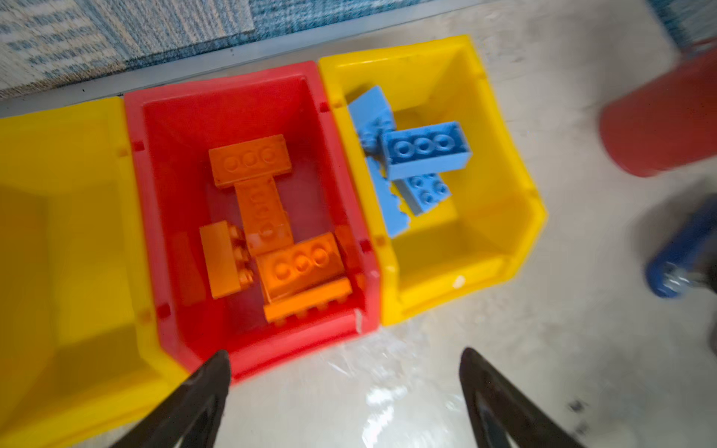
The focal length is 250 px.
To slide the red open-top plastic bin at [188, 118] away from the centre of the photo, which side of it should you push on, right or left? Right
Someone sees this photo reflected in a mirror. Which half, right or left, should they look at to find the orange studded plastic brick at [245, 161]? Right
